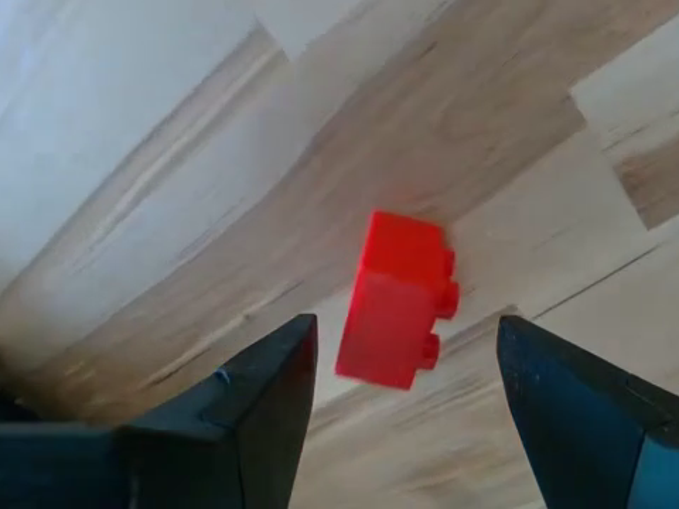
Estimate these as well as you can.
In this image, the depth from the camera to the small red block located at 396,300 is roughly 101 millimetres.
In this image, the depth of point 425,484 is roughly 174 millimetres.
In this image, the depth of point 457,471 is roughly 168 millimetres.
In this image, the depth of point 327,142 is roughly 119 millimetres.
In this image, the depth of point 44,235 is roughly 147 millimetres.
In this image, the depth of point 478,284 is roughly 131 millimetres.
